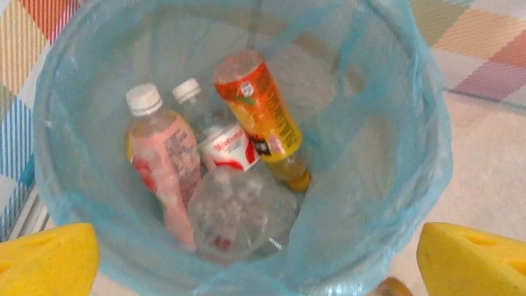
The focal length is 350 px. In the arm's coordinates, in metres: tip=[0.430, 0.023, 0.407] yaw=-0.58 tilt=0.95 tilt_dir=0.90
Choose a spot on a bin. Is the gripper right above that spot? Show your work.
Bin: at (390, 118)
Where the gripper would land: (233, 268)
Error right in the picture: about 0.122 m
Error up in the picture: about 0.109 m
Picture right, in the arm's axes = (cos(yaw), sin(yaw)) = (cos(-0.58), sin(-0.58)) = (0.836, -0.548)
Picture up, in the arm's axes = (-sin(yaw), cos(yaw)) = (0.548, 0.836)
Move = error right * picture right + error up * picture up = 0.122 * (0.836, -0.548) + 0.109 * (0.548, 0.836) = (0.162, 0.024) m
Target = tip + move = (0.430, 0.023) + (0.162, 0.024) = (0.592, 0.047) m
Distance to move = sqrt(0.162^2 + 0.024^2) = 0.164 m
Lined up (within 0.02 m)? 0.164 >= 0.02, so no
